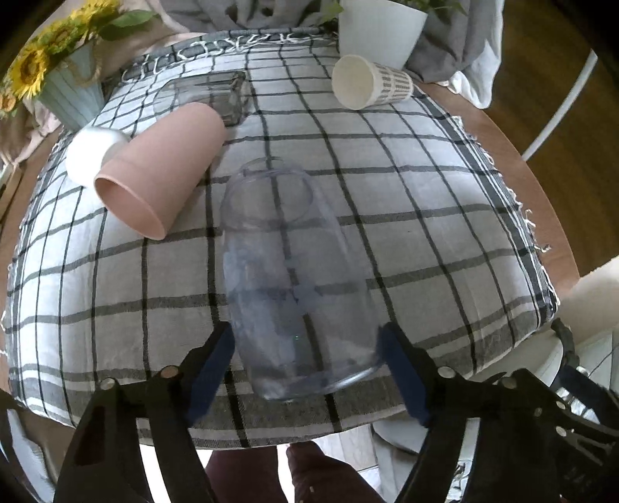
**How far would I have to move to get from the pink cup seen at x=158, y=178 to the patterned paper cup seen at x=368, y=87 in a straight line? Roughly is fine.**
23 cm.

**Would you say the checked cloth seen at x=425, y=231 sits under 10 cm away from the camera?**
No.

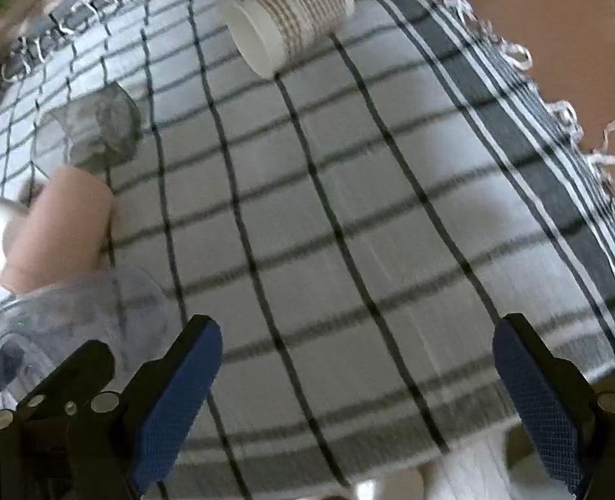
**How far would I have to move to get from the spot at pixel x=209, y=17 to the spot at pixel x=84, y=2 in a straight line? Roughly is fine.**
24 cm.

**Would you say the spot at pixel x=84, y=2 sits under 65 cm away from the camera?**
Yes.

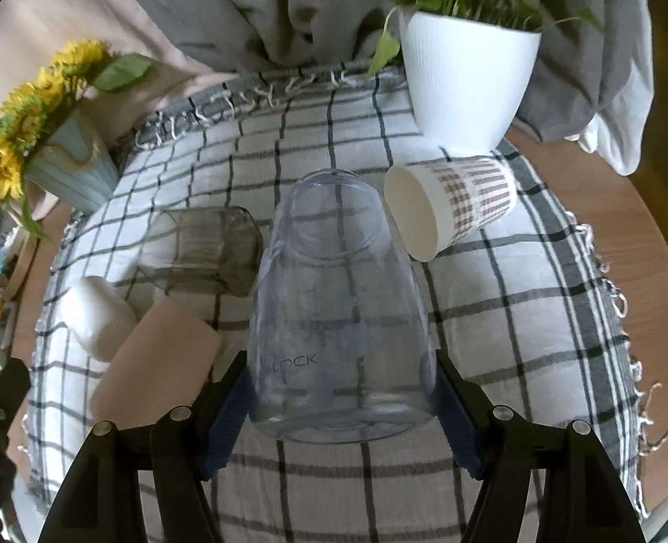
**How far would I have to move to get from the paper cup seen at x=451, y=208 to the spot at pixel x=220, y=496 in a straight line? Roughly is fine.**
26 cm.

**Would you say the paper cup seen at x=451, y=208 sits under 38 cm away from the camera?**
Yes.

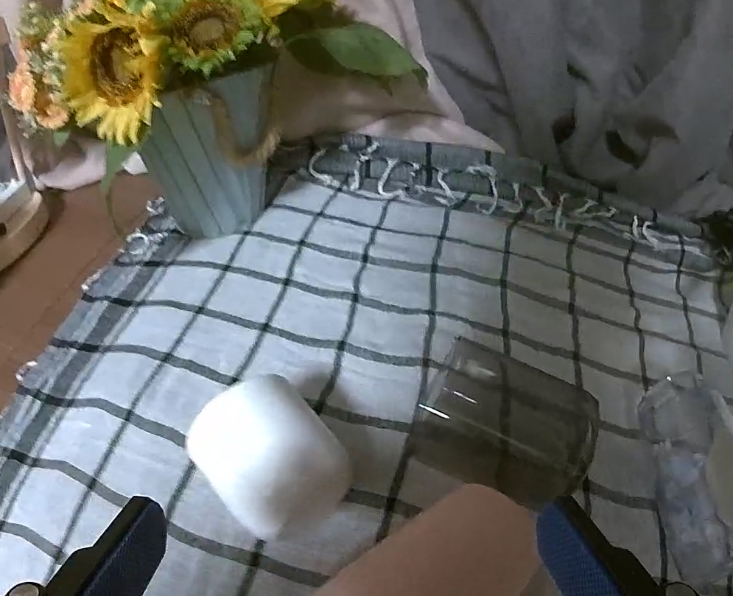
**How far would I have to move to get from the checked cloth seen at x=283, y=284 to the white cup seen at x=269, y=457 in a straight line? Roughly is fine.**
20 cm.

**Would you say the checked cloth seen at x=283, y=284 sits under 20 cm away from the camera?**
No.

